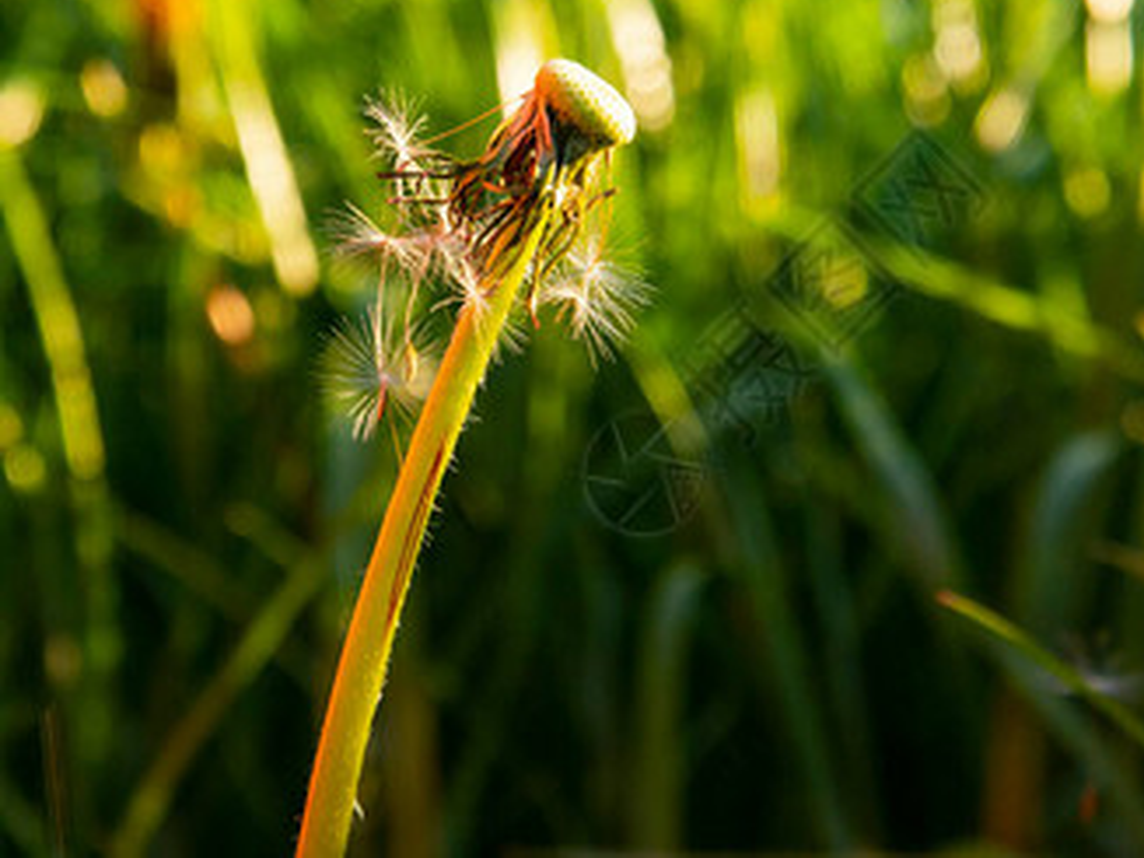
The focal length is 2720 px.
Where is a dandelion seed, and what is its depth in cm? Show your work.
Pixel: (379, 369)
Opposite edges: (358, 436), (393, 320)
Apparent size = √((393 - 358)² + (436 - 320)²) = 121 px
True size ≈ 1.1 cm
Depth = focal length · true size / apparent size = 2720 · 1.1 / 121 = 24.7 cm
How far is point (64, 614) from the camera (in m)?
0.381
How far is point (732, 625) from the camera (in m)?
0.398
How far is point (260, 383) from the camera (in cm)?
41.6
